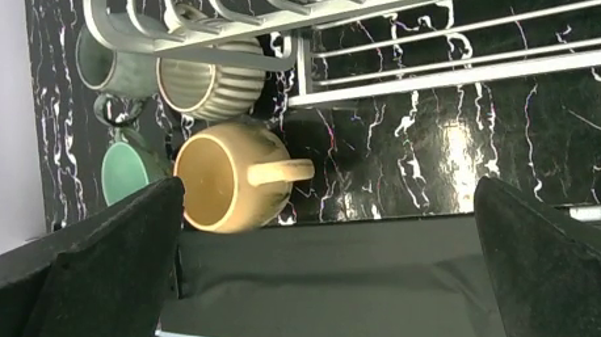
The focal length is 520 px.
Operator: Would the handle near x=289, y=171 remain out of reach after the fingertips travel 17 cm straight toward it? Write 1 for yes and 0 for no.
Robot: 1
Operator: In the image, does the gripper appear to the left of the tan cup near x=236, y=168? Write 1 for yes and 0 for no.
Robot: 0
